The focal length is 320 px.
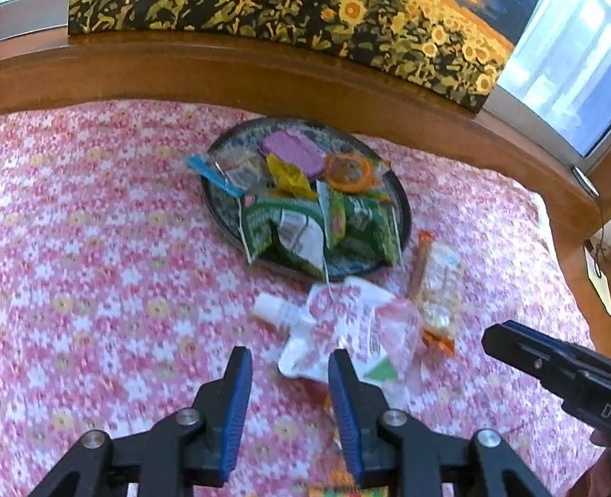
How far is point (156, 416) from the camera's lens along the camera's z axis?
13.1 centimetres

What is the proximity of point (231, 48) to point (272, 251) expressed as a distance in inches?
7.40

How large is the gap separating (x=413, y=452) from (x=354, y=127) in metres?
0.31

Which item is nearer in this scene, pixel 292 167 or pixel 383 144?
pixel 292 167

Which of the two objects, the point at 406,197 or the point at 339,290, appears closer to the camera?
the point at 339,290

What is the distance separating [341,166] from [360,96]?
0.336 ft

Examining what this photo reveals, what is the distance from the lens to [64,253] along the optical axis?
161 millimetres

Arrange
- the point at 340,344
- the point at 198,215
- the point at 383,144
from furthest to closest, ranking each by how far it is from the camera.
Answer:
the point at 383,144, the point at 198,215, the point at 340,344

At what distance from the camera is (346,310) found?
171mm

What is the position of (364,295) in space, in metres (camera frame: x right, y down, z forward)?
(0.035, 0.027, 0.182)

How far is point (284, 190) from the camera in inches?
8.78

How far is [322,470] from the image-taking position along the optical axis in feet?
0.46

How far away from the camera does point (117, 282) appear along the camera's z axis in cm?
16.4

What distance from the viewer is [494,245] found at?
329mm

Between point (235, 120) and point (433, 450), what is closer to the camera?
point (433, 450)

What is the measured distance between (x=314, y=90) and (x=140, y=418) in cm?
29.2

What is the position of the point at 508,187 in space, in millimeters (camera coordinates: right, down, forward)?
(299, -94, 391)

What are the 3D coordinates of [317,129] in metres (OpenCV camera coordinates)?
(0.012, -0.118, 0.298)

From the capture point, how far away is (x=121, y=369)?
137mm

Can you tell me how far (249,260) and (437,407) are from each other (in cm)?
16.3

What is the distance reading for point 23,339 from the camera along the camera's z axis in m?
0.12

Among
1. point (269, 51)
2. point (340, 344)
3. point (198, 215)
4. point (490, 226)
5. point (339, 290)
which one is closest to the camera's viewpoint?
point (340, 344)

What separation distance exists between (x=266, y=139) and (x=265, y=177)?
0.04 m
